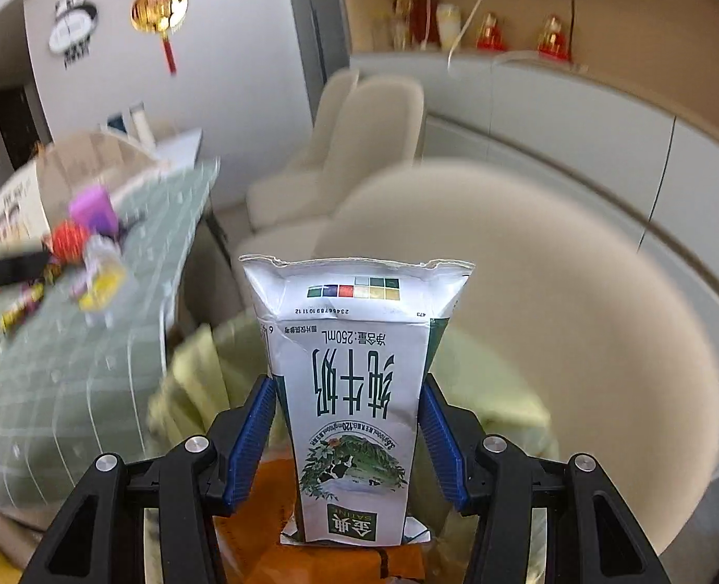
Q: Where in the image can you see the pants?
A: No pants in view, so I can't say.
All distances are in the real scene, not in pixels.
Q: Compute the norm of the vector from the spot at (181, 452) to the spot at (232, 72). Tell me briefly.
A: It's about 222.9 centimeters.
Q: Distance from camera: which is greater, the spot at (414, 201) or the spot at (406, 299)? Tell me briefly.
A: The spot at (414, 201) is the farther one.
